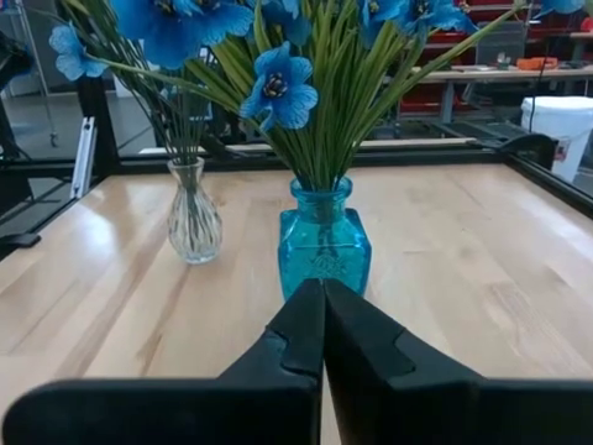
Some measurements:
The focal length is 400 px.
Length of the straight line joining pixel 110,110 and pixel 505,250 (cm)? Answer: Around 66.3 centimeters
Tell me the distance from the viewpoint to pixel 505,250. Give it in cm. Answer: Around 44.7 centimeters
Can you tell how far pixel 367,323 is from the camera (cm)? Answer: Around 7.7 centimeters
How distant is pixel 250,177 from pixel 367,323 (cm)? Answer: Around 63.4 centimeters
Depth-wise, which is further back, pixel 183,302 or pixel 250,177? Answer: Pixel 250,177
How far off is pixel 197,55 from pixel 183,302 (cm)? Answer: Around 28.1 centimeters
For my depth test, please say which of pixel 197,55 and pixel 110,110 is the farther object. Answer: Pixel 110,110
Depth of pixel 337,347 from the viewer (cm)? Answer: Around 8.3 centimeters
